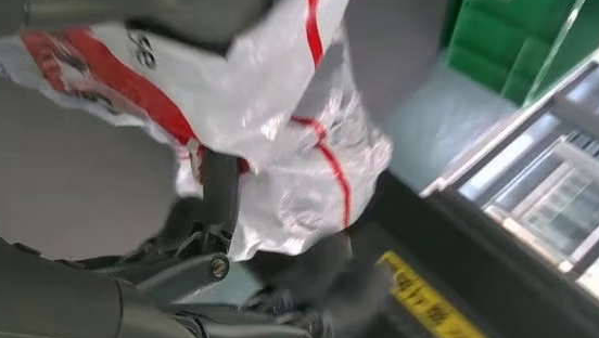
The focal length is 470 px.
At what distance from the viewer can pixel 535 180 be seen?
2.797m

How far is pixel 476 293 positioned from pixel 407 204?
8.3 cm

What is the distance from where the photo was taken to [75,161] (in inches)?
10.56

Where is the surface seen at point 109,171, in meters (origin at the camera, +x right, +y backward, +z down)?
(-0.121, -0.290, 0.002)

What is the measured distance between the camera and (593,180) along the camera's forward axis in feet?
8.905

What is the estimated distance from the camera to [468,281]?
33.7 cm

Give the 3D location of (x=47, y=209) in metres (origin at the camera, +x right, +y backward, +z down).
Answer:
(-0.154, -0.273, 0.025)

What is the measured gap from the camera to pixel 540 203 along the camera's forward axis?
2.716m

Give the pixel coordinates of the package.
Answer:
[290,88]

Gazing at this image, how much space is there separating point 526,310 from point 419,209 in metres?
0.101

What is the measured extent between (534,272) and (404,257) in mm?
90

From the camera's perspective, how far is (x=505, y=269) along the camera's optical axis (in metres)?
0.338

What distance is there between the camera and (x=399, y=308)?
1.100 ft

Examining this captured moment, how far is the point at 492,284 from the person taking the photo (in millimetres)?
333
